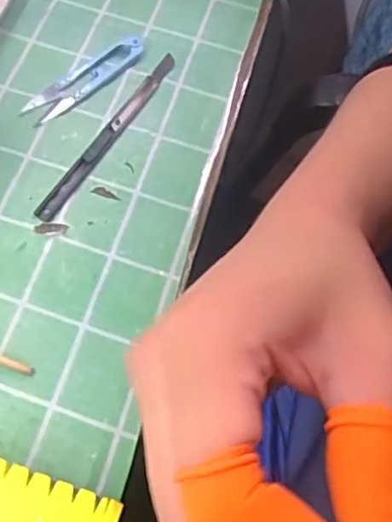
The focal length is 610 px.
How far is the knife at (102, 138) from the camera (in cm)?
41.9
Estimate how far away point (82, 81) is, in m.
0.432
